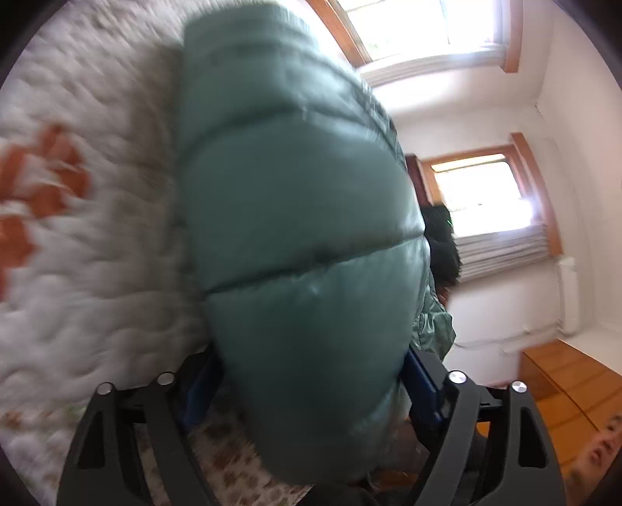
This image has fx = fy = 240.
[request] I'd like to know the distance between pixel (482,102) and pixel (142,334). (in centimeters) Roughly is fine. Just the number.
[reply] 356
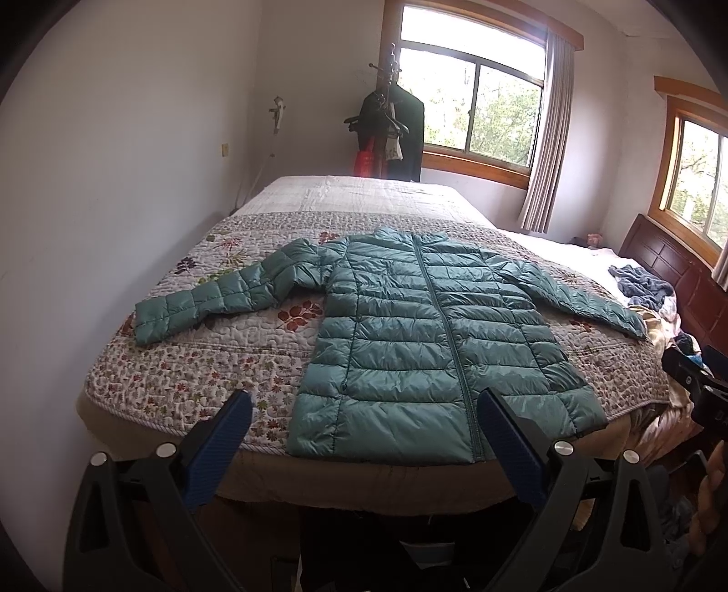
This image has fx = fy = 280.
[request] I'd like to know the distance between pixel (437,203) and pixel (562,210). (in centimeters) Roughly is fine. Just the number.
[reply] 196
